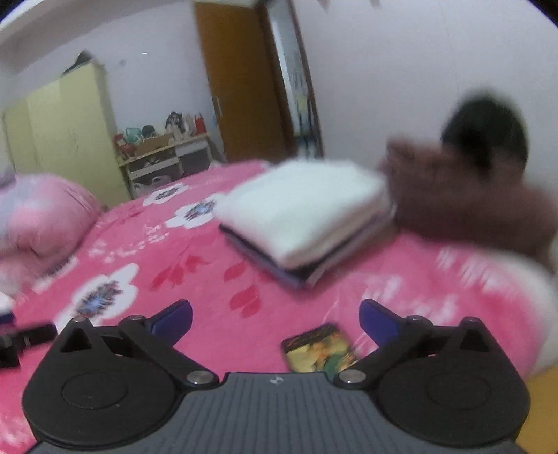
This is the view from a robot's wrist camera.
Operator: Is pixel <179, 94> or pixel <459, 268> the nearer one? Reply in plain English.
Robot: The nearer to the camera, of pixel <179, 94> and pixel <459, 268>, is pixel <459, 268>.
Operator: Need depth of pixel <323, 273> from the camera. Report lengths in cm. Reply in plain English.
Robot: In camera coordinates, pixel <323, 273> has a depth of 38.8 cm.
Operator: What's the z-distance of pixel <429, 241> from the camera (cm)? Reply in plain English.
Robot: From the viewpoint of this photo, pixel <429, 241> is 37.5 cm away.
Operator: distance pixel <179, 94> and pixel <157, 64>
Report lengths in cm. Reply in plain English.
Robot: Going straight from pixel <179, 94> to pixel <157, 64> covers 42.7 cm.
